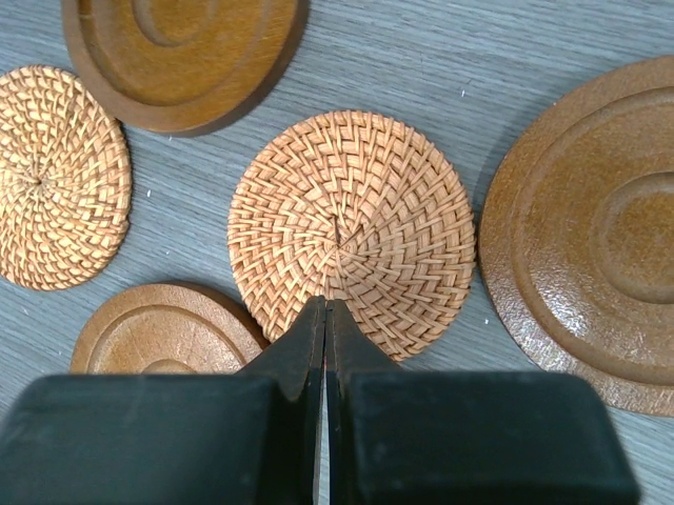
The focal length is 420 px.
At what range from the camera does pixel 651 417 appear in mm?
140

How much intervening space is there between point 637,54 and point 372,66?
3.40 inches

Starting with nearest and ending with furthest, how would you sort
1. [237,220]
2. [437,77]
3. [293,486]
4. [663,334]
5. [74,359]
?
[293,486] → [663,334] → [437,77] → [237,220] → [74,359]

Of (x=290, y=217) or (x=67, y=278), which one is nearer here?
(x=290, y=217)

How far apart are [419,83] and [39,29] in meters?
0.181

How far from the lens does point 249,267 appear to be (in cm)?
16.9

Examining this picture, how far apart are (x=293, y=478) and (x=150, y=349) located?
142 mm

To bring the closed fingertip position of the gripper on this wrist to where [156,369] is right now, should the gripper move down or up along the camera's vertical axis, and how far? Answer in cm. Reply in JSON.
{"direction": "down", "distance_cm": 3.2}

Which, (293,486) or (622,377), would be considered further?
(622,377)

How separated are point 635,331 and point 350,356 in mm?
101

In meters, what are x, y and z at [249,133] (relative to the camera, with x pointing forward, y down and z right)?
(0.170, -0.051, -0.034)

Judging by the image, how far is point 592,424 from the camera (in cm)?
3.2

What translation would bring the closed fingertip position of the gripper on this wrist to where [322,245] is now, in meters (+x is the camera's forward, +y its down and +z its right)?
(0.010, -0.022, -0.001)

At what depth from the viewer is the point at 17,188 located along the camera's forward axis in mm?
199

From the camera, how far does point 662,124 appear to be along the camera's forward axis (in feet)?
0.406

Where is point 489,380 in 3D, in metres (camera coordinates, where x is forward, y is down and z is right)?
(0.034, 0.010, 0.013)

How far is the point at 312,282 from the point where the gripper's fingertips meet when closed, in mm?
16

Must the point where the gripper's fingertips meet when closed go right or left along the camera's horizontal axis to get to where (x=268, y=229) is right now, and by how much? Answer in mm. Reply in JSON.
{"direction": "left", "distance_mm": 23}

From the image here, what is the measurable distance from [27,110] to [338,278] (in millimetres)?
169

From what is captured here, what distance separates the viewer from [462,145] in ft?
0.486

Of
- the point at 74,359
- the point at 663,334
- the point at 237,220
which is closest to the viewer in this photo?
the point at 663,334

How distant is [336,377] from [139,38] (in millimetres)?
167

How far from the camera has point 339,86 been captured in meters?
0.158

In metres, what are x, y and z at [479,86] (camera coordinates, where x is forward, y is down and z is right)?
(0.145, -0.060, 0.052)

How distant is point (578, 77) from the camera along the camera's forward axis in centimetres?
13.6

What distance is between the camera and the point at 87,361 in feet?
0.618

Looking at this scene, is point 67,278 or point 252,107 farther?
point 67,278
